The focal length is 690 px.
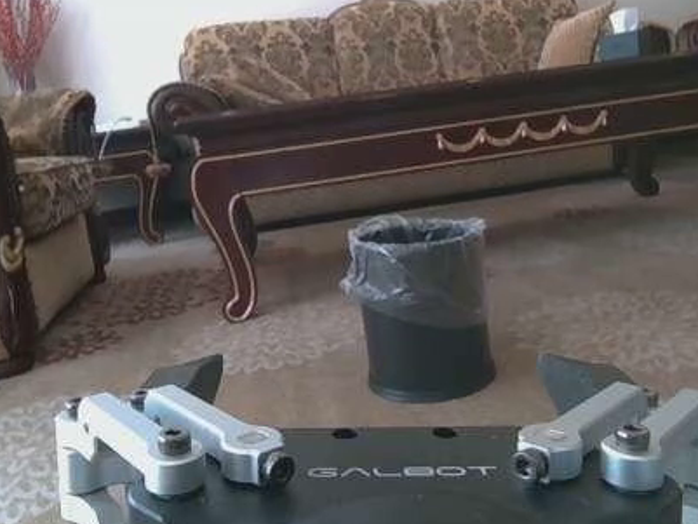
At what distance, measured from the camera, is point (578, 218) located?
7.688 feet

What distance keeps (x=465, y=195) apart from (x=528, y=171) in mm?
285

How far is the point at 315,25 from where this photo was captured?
3370 mm

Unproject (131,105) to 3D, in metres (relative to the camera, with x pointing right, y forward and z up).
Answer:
(-1.154, 3.575, 0.832)

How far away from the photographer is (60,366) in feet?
5.09

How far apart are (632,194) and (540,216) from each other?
17.70 inches

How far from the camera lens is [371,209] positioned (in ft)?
9.38

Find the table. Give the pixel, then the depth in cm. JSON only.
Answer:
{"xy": [516, 108], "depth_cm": 169.1}

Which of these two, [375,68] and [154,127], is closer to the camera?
[154,127]

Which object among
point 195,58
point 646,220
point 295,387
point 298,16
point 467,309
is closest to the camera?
point 467,309

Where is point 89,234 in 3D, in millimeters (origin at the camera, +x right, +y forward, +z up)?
(-849, 2237, 93)

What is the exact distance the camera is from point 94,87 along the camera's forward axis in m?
3.50

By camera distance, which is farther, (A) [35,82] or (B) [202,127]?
(A) [35,82]

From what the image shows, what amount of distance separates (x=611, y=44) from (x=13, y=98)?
6.175 ft

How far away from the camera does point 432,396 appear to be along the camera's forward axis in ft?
3.73

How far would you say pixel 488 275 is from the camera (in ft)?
5.91

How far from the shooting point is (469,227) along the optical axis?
3.934 ft

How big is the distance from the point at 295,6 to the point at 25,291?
253.4cm
